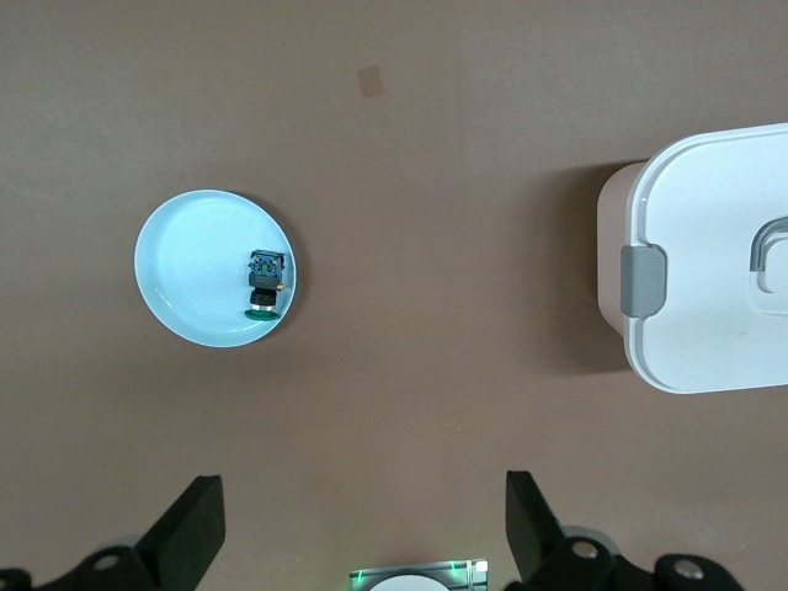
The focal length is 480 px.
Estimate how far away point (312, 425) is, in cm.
62.0
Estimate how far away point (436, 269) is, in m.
0.569
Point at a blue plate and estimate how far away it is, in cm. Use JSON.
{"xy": [198, 240], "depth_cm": 55.4}
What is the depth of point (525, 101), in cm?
52.3
